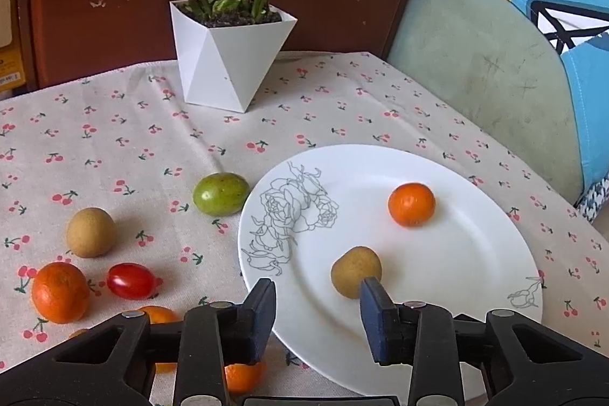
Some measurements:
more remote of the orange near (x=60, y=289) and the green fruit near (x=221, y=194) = the green fruit
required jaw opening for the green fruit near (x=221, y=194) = 1.4 inches
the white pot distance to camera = 11.8 inches
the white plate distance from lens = 10.7 inches
